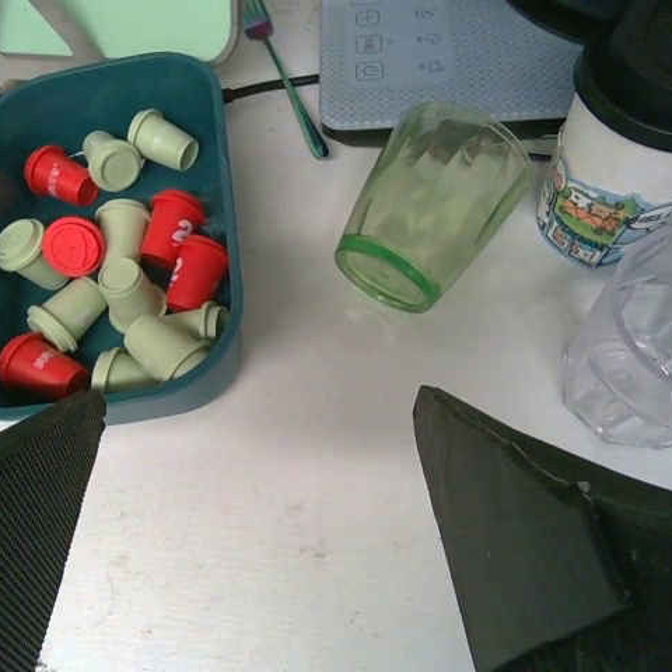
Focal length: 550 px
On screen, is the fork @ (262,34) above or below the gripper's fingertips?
Above.
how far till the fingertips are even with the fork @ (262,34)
39.5 cm.
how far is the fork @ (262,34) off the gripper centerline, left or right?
0.8 cm to the right.
